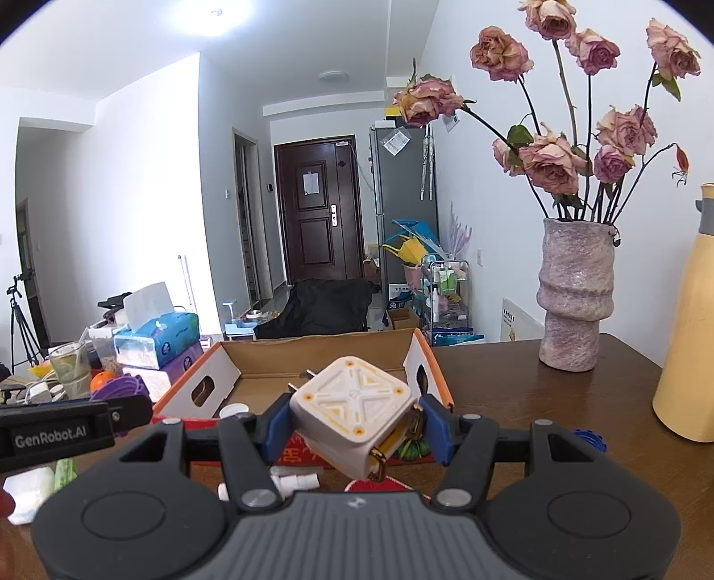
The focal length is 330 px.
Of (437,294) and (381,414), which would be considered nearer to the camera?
(381,414)

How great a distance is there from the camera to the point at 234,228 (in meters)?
3.115

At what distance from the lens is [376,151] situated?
8.795 ft

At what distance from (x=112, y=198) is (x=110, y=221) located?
0.227 meters

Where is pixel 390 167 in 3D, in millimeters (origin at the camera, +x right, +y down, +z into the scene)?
(284, -1375, 2721)

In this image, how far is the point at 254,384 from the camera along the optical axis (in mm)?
510

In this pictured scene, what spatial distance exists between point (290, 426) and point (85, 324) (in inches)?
158.88

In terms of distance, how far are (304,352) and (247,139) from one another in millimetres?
3777

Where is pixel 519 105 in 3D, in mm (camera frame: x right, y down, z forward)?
(608, -821, 951)

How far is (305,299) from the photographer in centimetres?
180.6

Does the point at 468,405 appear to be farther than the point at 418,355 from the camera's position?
No

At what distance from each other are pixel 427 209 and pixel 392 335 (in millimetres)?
2604

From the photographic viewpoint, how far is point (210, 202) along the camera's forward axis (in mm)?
2564

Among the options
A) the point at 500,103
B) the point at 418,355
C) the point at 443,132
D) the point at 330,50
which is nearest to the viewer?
the point at 418,355

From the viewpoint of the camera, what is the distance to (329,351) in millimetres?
517

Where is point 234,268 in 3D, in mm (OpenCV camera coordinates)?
(-1234, -526, 3108)

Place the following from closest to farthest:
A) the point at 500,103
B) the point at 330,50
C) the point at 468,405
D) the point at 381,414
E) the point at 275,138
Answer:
1. the point at 381,414
2. the point at 468,405
3. the point at 500,103
4. the point at 330,50
5. the point at 275,138

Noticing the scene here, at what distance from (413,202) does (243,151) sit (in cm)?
220.5

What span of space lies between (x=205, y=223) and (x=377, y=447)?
2.848 meters

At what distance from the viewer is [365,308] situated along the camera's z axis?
1.636 meters

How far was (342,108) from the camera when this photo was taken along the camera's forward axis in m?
3.939

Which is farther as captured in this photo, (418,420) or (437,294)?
(437,294)

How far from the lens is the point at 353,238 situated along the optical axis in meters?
4.602
